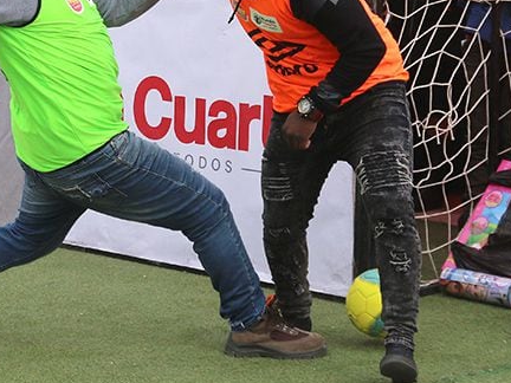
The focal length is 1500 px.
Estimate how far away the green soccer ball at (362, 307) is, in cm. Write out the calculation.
Endpoints: (368, 269), (373, 337)
Actual size ≈ 25.2 cm
Size in the image = √((373 - 368)² + (337 - 269)²) = 68 px
Distance = focal length × actual size / size in the image = 1500 × 25.2 / 68 = 555.9 cm
